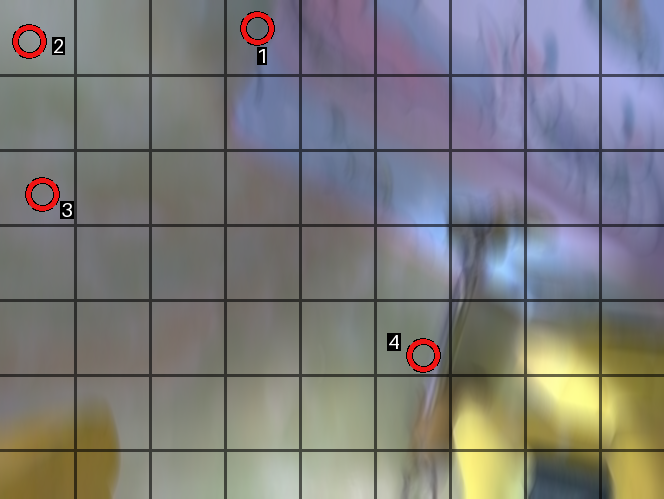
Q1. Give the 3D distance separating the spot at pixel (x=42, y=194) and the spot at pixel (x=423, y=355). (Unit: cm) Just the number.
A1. 14.3

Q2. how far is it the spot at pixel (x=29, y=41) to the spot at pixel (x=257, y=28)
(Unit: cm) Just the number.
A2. 7.4

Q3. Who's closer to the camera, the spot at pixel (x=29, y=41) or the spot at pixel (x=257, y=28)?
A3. spot at pixel (x=29, y=41)

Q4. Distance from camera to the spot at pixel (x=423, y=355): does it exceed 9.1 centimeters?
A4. Yes

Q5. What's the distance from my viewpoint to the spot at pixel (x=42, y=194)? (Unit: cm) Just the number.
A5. 15.2

